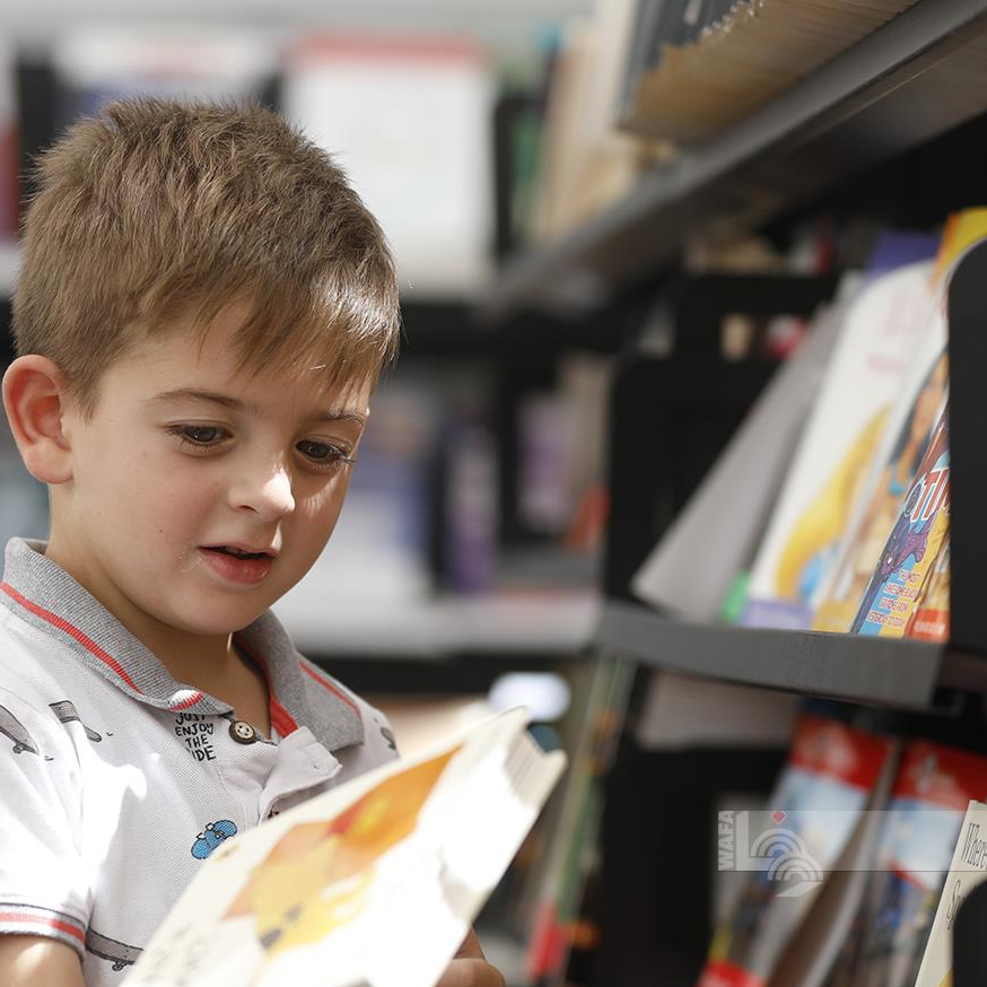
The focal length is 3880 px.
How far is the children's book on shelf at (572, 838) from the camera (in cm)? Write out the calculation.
Opposite edges: (613, 657), (541, 982)
Actual size ≈ 14.8 cm
Size in pixels = √((613 - 541)² + (982 - 657)²) = 333 px
Distance = focal length · actual size / size in pixels = 3880 · 14.8 / 333 = 172.4 cm
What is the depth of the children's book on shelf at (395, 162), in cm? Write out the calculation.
Opposite edges: (403, 41), (403, 292)
Actual size ≈ 17.2 cm
Size in pixels = 292 - 41 = 251 px
Distance = focal length · actual size / size in pixels = 3880 · 17.2 / 251 = 265.9 cm
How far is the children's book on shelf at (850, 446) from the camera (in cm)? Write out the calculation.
Opposite edges: (916, 262), (778, 628)
Actual size ≈ 14.8 cm
Size in pixels = √((916 - 778)² + (628 - 262)²) = 391 px
Distance = focal length · actual size / size in pixels = 3880 · 14.8 / 391 = 146.9 cm
